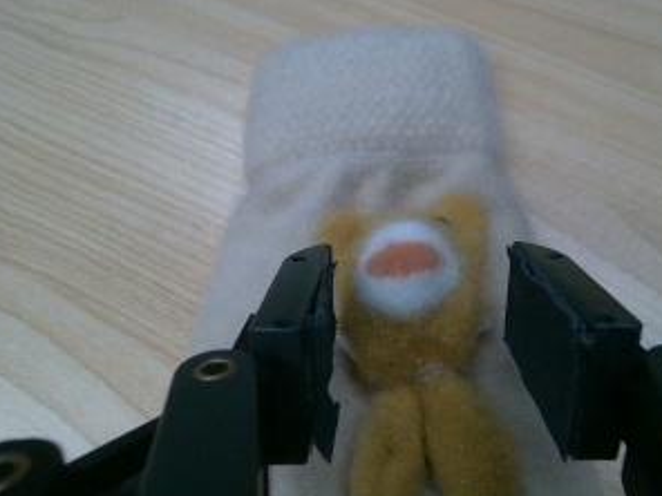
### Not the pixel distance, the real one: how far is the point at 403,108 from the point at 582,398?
9.4 centimeters.

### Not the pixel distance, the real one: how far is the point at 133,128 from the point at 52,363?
7.8 centimeters.

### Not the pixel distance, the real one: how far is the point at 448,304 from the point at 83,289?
10.7 centimeters.

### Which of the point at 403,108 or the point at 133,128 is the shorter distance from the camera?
The point at 403,108.

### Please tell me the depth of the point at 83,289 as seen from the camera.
14.6 centimeters.

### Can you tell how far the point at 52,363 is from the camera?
13.8 centimeters.

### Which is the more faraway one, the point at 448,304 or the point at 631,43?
The point at 631,43.

